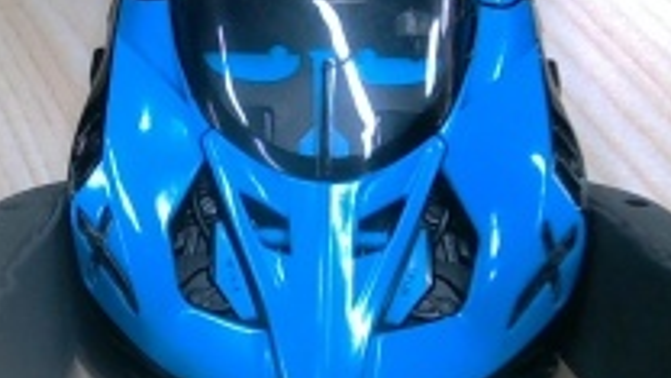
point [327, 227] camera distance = 76mm
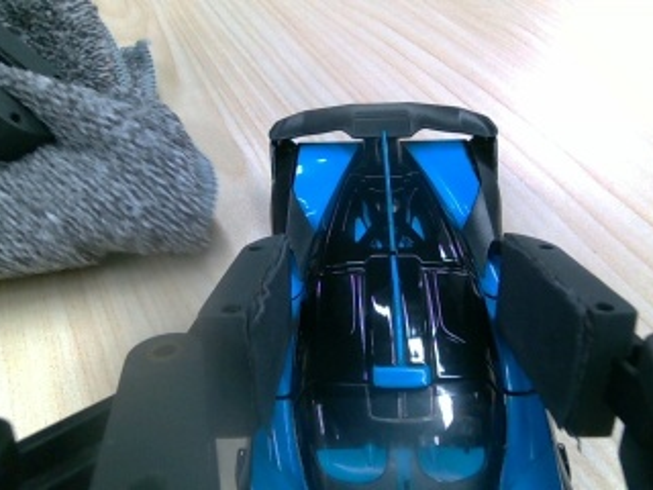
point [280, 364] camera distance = 85mm
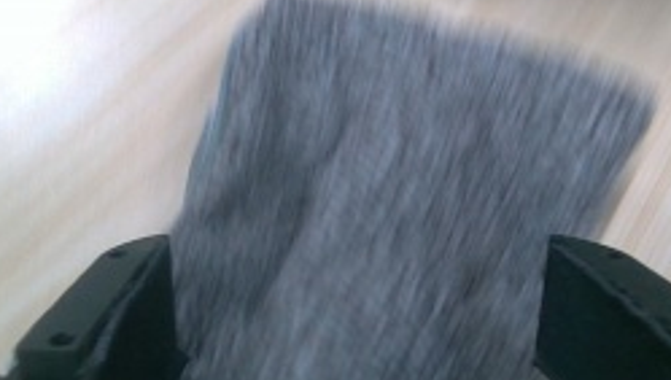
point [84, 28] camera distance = 179mm
